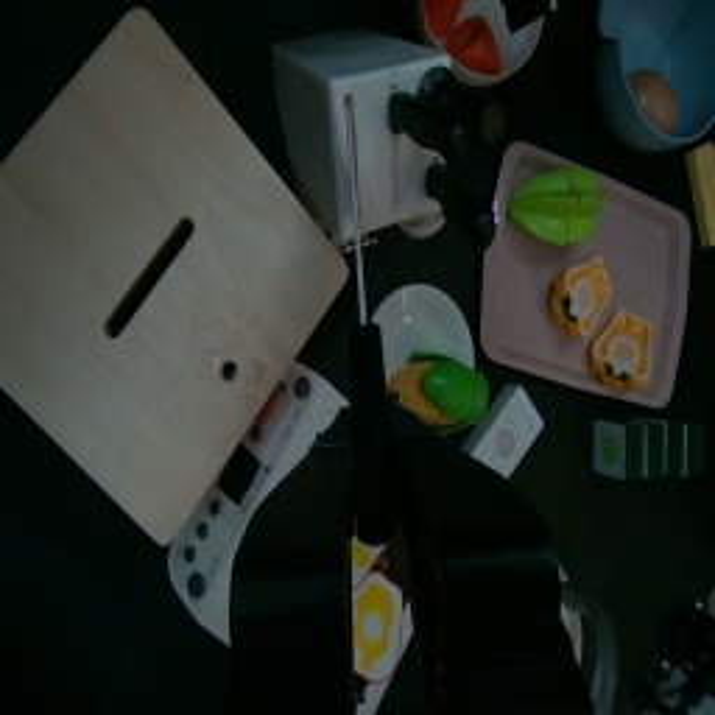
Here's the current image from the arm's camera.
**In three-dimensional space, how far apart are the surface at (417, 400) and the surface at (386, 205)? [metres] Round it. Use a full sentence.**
The straight-line distance between the surface at (417, 400) and the surface at (386, 205) is 0.12 m.

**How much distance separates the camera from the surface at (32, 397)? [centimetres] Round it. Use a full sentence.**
Relative to the camera, the surface at (32, 397) sits at a depth of 21 cm.

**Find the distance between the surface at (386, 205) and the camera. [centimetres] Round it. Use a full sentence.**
From where the picture was taken, the surface at (386, 205) is about 25 cm away.

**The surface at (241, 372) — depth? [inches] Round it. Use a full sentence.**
The camera is separated from the surface at (241, 372) by 9 in.

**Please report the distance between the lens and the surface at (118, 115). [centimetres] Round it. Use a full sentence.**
In camera coordinates, the surface at (118, 115) has a depth of 21 cm.

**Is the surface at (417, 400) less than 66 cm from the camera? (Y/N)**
Y

